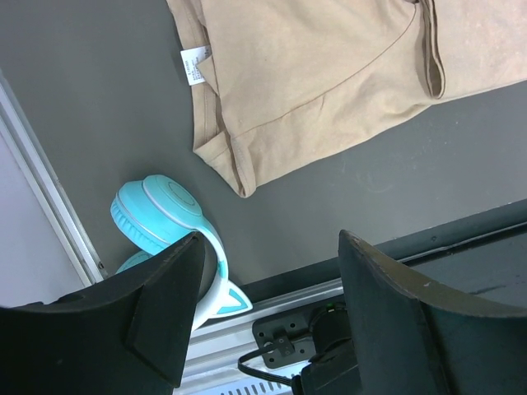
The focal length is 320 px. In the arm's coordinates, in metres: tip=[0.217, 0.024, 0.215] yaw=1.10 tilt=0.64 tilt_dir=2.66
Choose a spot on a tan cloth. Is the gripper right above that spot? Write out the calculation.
Tan cloth: at (310, 77)
Spot straight below the gripper: (270, 174)
Gap right in the picture: about 0.039 m
Gap up in the picture: about 0.095 m
Picture right, in the arm's axes = (cos(yaw), sin(yaw)) = (cos(1.10), sin(1.10)) = (0.454, 0.891)
Picture up, in the arm's axes = (-sin(yaw), cos(yaw)) = (-0.891, 0.454)
Move = gap right * picture right + gap up * picture up = 0.039 * (0.454, 0.891) + 0.095 * (-0.891, 0.454) = (-0.067, 0.078) m
New position = tip + move = (0.217, 0.024) + (-0.067, 0.078) = (0.150, 0.102) m
Length of the move = sqrt((-0.067)^2 + 0.078^2) = 0.103 m
Lined up (within 0.02 m)? 0.103 >= 0.02, so no
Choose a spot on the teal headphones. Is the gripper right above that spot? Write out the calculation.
Teal headphones: at (154, 210)
Spot straight below the gripper: (270, 174)
Gap right in the picture: about -0.101 m
Gap up in the picture: about -0.021 m
Picture right, in the arm's axes = (cos(yaw), sin(yaw)) = (cos(1.10), sin(1.10)) = (0.454, 0.891)
Picture up, in the arm's axes = (-sin(yaw), cos(yaw)) = (-0.891, 0.454)
Move = gap right * picture right + gap up * picture up = -0.101 * (0.454, 0.891) + (-0.021) * (-0.891, 0.454) = (-0.027, -0.100) m
New position = tip + move = (0.217, 0.024) + (-0.027, -0.100) = (0.190, -0.076) m
Length of the move = sqrt((-0.027)^2 + (-0.100)^2) = 0.104 m
Lined up (within 0.02 m)? 0.104 >= 0.02, so no
